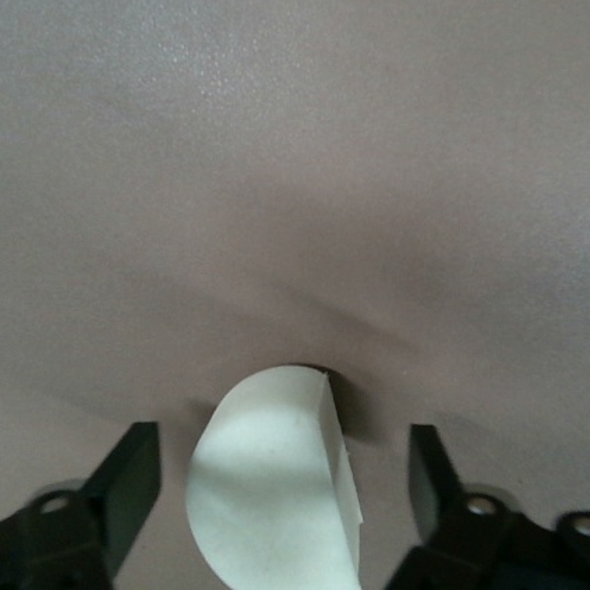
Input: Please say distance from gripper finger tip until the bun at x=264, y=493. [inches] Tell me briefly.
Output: 1.1 inches, roughly.
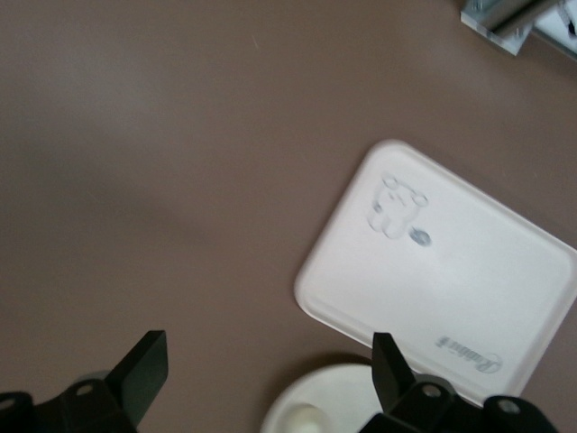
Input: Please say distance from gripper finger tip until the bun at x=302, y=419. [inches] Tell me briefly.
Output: 10.8 inches, roughly.
